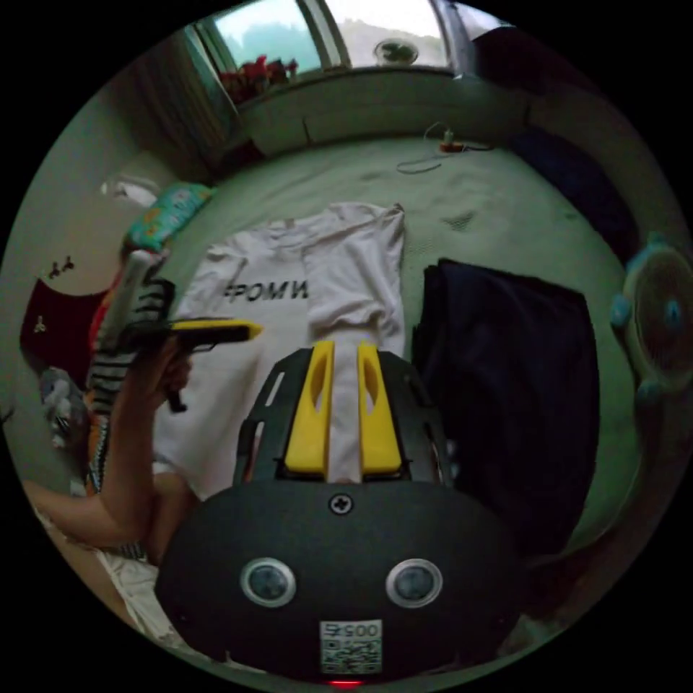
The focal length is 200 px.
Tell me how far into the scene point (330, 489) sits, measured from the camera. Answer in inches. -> 1.9 inches.
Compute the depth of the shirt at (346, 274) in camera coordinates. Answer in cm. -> 40.1 centimetres.
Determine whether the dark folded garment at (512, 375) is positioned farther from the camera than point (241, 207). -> No.
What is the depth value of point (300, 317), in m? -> 0.390 metres.
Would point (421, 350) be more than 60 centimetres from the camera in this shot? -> No.
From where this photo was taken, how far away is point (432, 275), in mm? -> 311 millimetres.
